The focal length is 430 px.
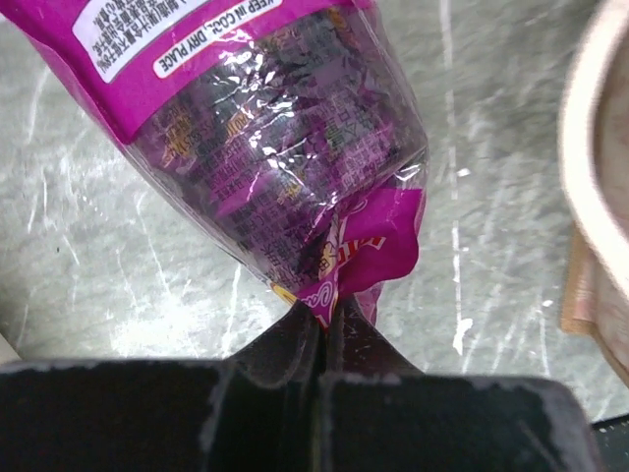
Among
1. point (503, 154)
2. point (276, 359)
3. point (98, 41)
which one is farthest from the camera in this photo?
point (503, 154)

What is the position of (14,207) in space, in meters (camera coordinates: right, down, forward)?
(-0.186, -0.017, 0.278)

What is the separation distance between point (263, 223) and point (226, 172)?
0.051ft

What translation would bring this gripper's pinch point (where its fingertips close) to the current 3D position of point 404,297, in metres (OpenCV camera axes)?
(0.064, 0.030, 0.180)

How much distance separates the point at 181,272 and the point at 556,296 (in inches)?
12.14

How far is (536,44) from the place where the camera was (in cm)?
30.7

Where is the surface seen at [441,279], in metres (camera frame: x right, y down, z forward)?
(0.102, 0.035, 0.332)

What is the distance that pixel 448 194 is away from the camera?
1.046ft

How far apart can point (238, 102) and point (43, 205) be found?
0.23 meters

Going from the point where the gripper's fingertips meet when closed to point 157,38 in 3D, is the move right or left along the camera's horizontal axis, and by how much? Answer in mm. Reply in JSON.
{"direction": "left", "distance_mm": 42}

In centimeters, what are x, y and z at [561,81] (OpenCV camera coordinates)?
(19.4, -12.1, 31.5)

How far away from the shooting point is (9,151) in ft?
0.89

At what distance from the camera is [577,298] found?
1.154 feet

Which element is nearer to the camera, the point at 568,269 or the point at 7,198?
the point at 7,198

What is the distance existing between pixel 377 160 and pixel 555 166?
0.28m

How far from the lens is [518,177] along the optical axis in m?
0.33

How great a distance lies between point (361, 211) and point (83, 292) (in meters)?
0.25

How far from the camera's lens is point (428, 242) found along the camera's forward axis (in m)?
0.32

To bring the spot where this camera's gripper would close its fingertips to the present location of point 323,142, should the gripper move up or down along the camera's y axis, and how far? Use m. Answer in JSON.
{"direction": "up", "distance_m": 0.042}

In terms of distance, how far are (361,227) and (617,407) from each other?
0.43 m

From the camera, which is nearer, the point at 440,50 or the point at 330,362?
the point at 330,362

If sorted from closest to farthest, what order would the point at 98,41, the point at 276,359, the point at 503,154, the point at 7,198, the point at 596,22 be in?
the point at 276,359 → the point at 98,41 → the point at 596,22 → the point at 7,198 → the point at 503,154

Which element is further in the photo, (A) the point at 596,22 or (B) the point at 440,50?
(B) the point at 440,50

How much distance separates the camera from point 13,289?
28.7 centimetres

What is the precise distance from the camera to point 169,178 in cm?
11.1

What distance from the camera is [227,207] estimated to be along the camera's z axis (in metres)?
0.11

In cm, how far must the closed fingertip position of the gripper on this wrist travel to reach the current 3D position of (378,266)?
2.7
